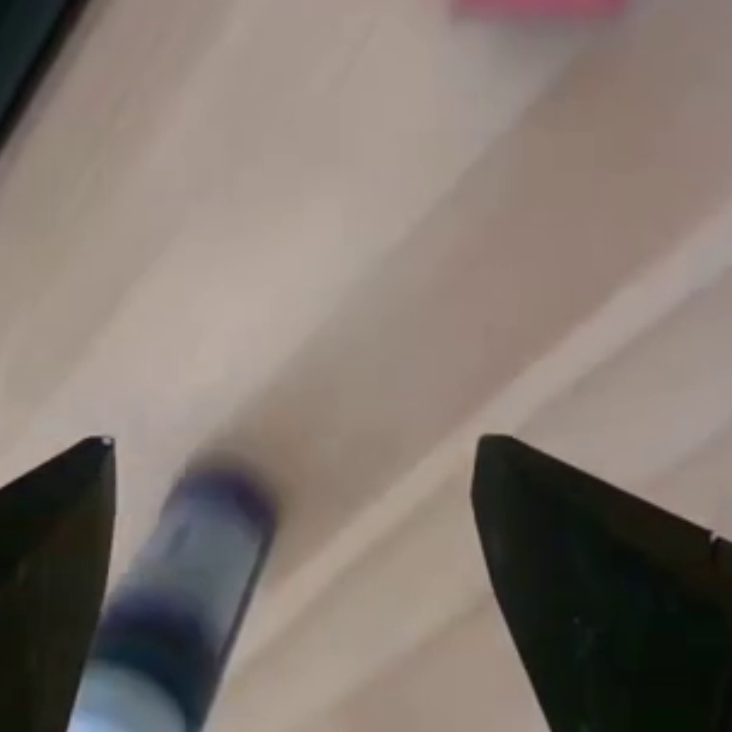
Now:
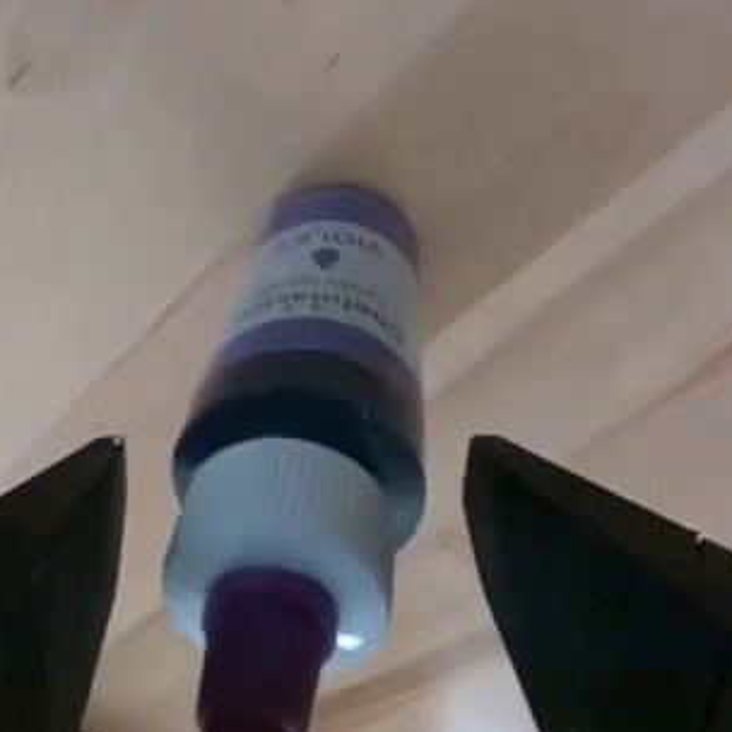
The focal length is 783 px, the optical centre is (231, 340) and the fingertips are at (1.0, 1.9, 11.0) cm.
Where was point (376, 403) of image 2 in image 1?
[184, 664]
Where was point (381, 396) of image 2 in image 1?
[186, 659]
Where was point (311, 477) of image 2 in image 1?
[130, 714]
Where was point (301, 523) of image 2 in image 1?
out of view
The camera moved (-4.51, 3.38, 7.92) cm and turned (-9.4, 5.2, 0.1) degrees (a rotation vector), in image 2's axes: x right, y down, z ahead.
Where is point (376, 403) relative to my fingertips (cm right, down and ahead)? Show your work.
Same point in image 1: (184, 664)
Lens distortion: small
Corrected for the turn = (184, 664) rotated by (9.4, -5.2, -0.1) degrees = (117, 524)
Shift in x = 117 - 376 = -259 px
Pixels from centre = 117 - 231 = -114 px
Depth = (focal length × move right - pixels from centre × move ahead) / shift = (783 × (-4.51) - (-114) × 7.92) / (-259) = (-3531.33 - (-902.88)) / (-259) = -2628.45 / (-259) = 10.1 cm
Right of the camera = (x - centre x) × depth / focal length = (376 - 231) × 10.1 / 783 = 1.9 cm
Down from the camera = (y - centre y) × depth / focal length = (403 - 340) × 10.1 / 783 = 0.8 cm
Offset = (right, down, depth) - fingertips = (1.9, 0.8, 10.1) - (1.0, 1.9, 11.0) = (0.9, -1.1, -0.9) cm
Between the fingers? maybe
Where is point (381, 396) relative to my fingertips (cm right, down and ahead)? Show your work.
Same point in image 1: (186, 659)
Lens distortion: small
Corrected for the turn = (186, 659) rotated by (9.4, -5.2, -0.1) degrees = (119, 520)
Shift in x = 119 - 381 = -262 px
Pixels from centre = 119 - 231 = -112 px
Depth = (focal length × move right - pixels from centre × move ahead) / shift = (783 × (-4.51) - (-112) × 7.92) / (-262) = (-3531.33 - (-887.04)) / (-262) = -2644.29 / (-262) = 10.1 cm
Right of the camera = (x - centre x) × depth / focal length = (381 - 231) × 10.1 / 783 = 1.9 cm
Down from the camera = (y - centre y) × depth / focal length = (396 - 340) × 10.1 / 783 = 0.7 cm
Offset = (right, down, depth) - fingertips = (1.9, 0.7, 10.1) - (1.0, 1.9, 11.0) = (0.9, -1.2, -0.9) cm
Between the fingers? maybe
